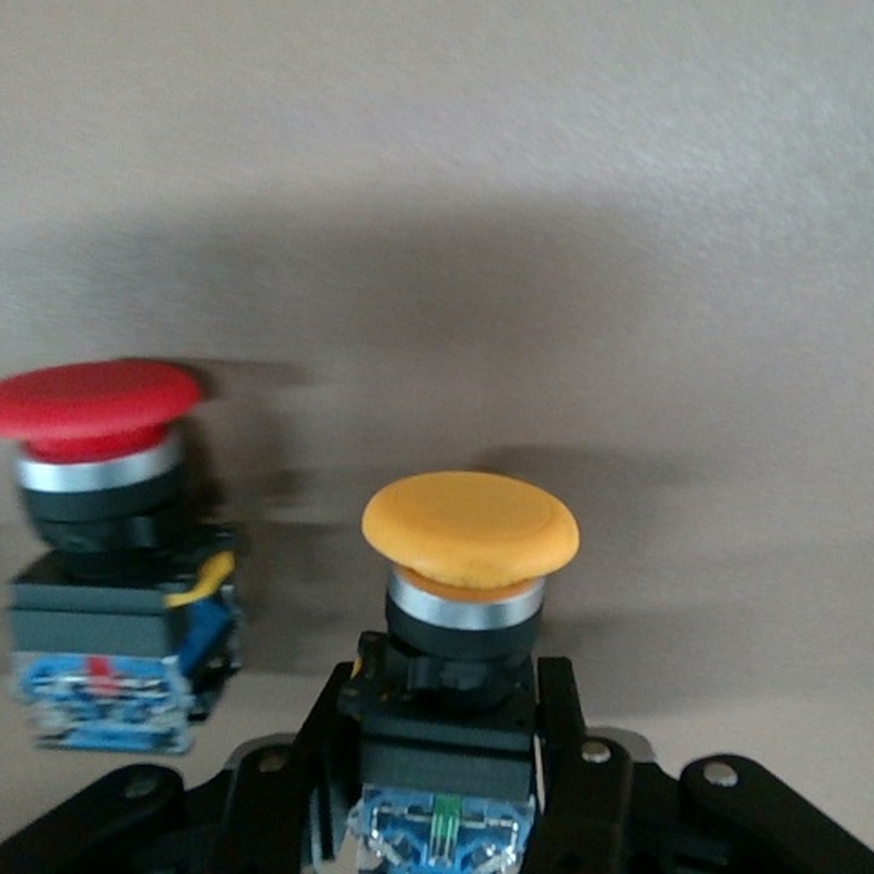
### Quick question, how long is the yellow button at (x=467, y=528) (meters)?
0.037 m

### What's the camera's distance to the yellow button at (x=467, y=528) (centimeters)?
11.8 cm

